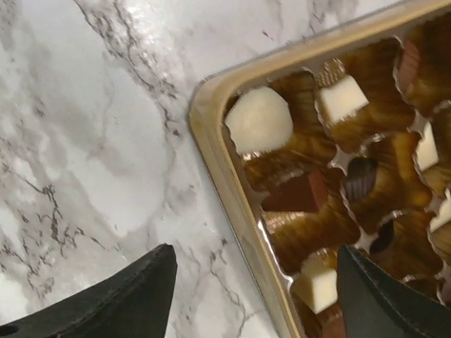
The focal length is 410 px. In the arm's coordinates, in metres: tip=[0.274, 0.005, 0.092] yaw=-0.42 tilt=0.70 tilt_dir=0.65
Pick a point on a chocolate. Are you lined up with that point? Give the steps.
Chocolate: pixel (362, 169)
Going straight down, the gripper lands at: (203, 198)
Offset right in the picture ≈ 0.077 m
Offset up in the picture ≈ 0.017 m
Picture right, in the arm's axes = (cos(yaw), sin(yaw)) = (cos(-0.42), sin(-0.42)) = (0.913, -0.408)
Picture up, in the arm's axes = (-sin(yaw), cos(yaw)) = (0.408, 0.913)
Move = offset right * picture right + offset up * picture up = 0.077 * (0.913, -0.408) + 0.017 * (0.408, 0.913) = (0.077, -0.016) m
Target = tip + move = (0.274, 0.005) + (0.077, -0.016) = (0.351, -0.011) m
Distance to move = sqrt(0.077^2 + (-0.016)^2) = 0.079 m
Lined up (within 0.02 m)? 0.079 >= 0.02, so no
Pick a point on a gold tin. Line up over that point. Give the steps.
Gold tin: pixel (446, 57)
Going straight down, the gripper lands at: (203, 198)
Offset right in the picture ≈ 0.119 m
Offset up in the picture ≈ 0.073 m
Picture right, in the arm's axes = (cos(yaw), sin(yaw)) = (cos(-0.42), sin(-0.42)) = (0.913, -0.408)
Picture up, in the arm's axes = (-sin(yaw), cos(yaw)) = (0.408, 0.913)
Move = offset right * picture right + offset up * picture up = 0.119 * (0.913, -0.408) + 0.073 * (0.408, 0.913) = (0.138, 0.018) m
Target = tip + move = (0.274, 0.005) + (0.138, 0.018) = (0.412, 0.023) m
Distance to move = sqrt(0.138^2 + 0.018^2) = 0.139 m
Lined up to begin with (within 0.02 m)? 0.139 >= 0.02, so no
